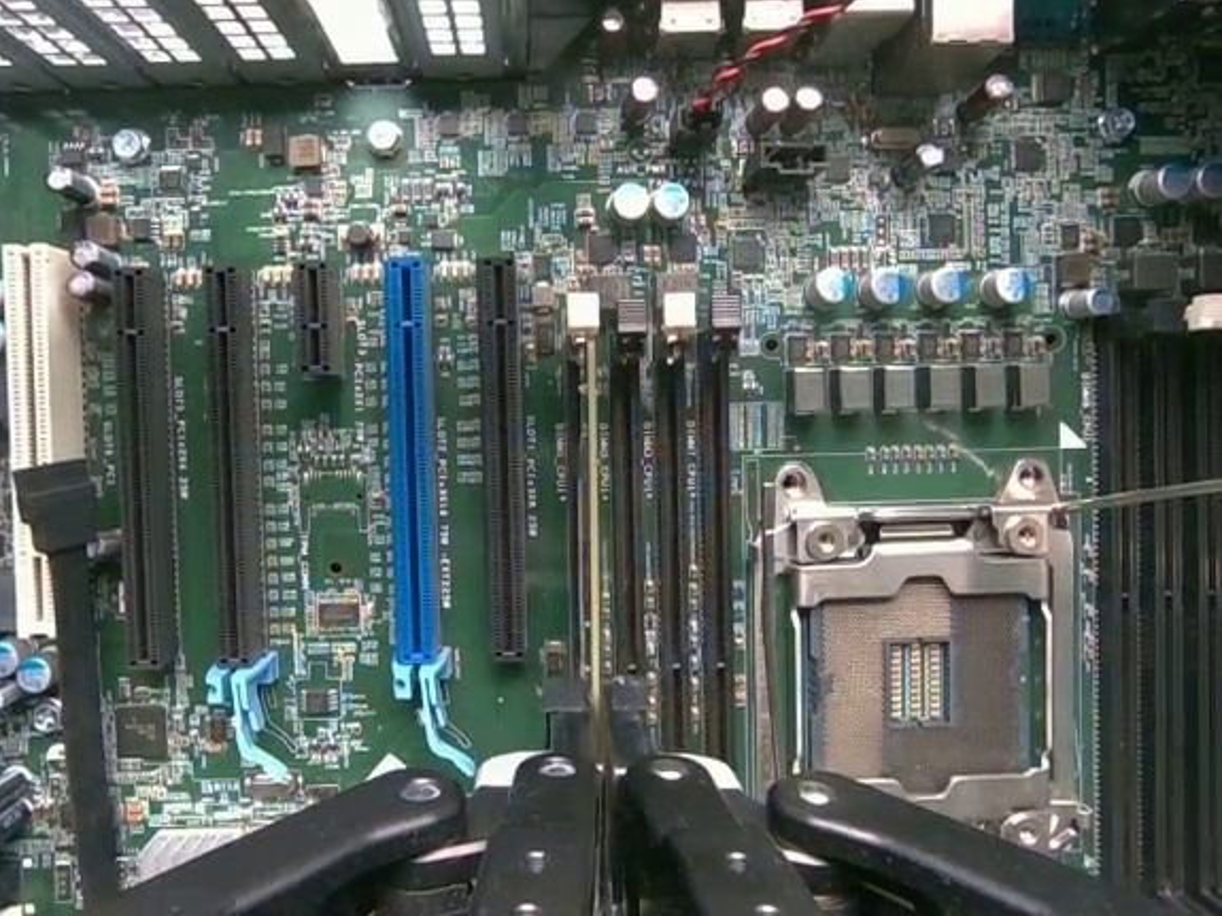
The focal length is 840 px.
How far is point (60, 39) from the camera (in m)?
0.165
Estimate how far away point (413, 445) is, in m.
0.187
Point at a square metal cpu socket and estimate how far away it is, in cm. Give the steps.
Position in the image: (919, 672)
Edge pixels: (794, 644), (1075, 640)
Size in the image = √((1075 - 794)² + (644 - 640)²) = 281 px
Actual size ≈ 6.6 cm
Distance = focal length × actual size / size in the image = 840 × 6.6 / 281 = 19.7 cm
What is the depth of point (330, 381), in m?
0.193
